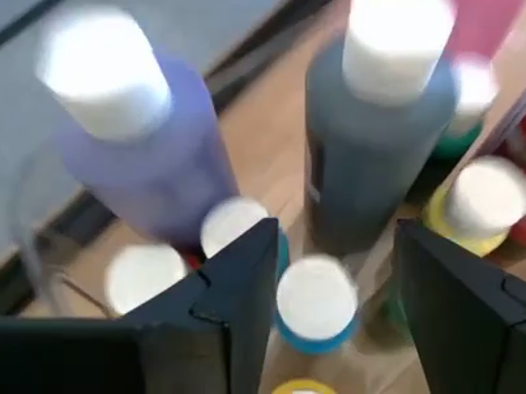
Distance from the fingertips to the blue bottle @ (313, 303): 4 centimetres.
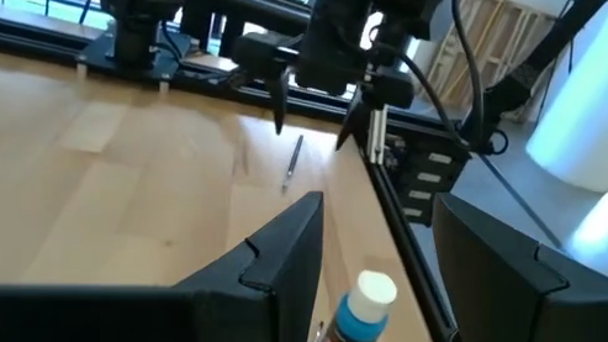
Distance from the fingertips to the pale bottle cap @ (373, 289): 16 centimetres.
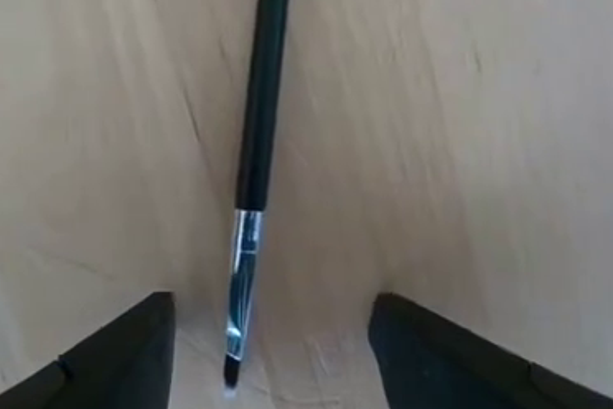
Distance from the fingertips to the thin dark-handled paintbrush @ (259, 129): 4 centimetres.
